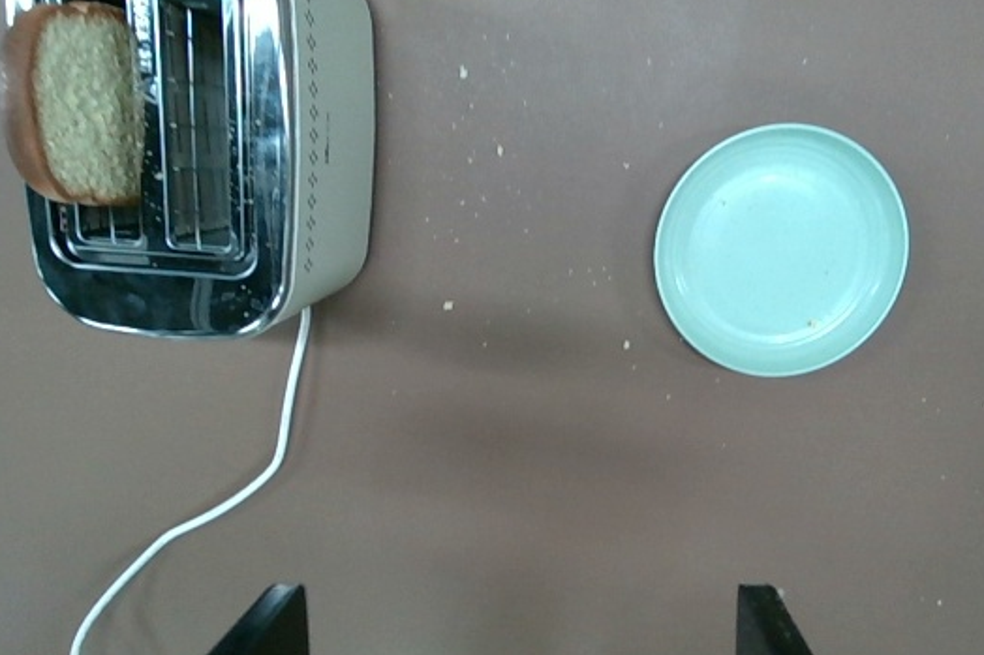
The estimated width of the blue plate at (x=780, y=256) is 19.6 centimeters.
The toaster sits 41.2 centimeters from the camera.
